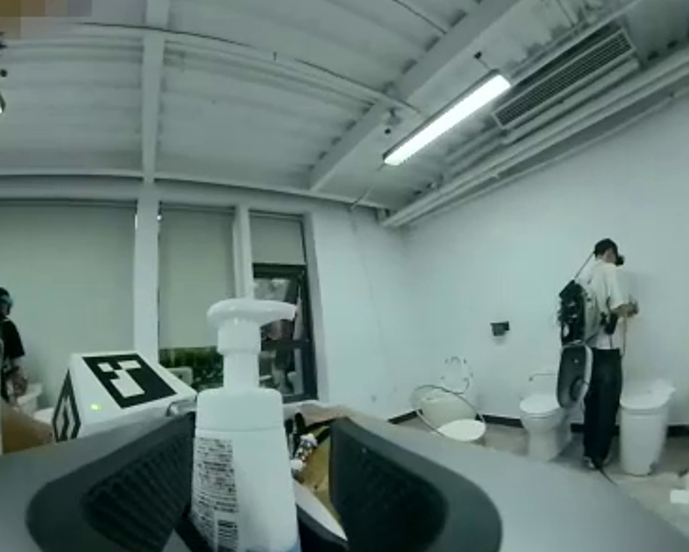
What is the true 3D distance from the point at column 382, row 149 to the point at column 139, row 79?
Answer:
7.3 ft.
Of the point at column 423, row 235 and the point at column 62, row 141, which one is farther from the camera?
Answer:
The point at column 423, row 235.
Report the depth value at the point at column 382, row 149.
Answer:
9.1 ft.
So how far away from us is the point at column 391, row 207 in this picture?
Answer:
12.3 ft.
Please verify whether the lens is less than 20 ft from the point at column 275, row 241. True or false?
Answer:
True.
